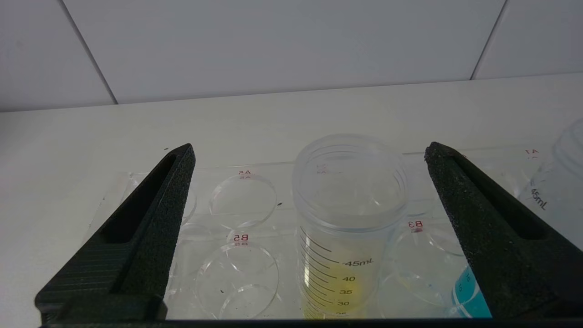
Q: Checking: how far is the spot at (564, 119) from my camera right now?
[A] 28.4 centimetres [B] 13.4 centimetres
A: [A]
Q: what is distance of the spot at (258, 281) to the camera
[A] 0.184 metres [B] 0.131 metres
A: [A]
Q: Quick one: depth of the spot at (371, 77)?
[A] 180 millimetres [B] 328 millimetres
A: [B]
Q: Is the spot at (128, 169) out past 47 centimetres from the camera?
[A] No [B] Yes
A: [A]
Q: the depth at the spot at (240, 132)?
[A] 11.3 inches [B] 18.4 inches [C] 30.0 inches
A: [A]
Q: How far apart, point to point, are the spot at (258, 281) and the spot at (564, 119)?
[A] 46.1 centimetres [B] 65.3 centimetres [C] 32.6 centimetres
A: [C]
